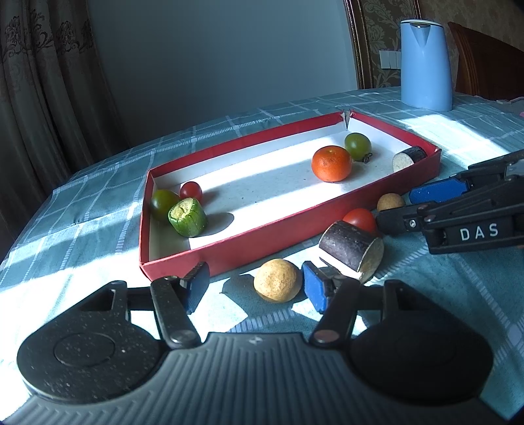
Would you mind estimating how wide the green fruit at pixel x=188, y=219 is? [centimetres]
3.1 centimetres
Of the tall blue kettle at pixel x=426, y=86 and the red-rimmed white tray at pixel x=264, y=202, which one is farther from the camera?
The tall blue kettle
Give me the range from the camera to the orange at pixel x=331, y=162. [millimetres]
240 millimetres
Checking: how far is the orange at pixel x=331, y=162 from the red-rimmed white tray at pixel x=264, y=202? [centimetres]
8.1 centimetres
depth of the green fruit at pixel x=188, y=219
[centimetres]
20.6 centimetres
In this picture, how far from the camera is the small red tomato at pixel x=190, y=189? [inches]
10.1 inches
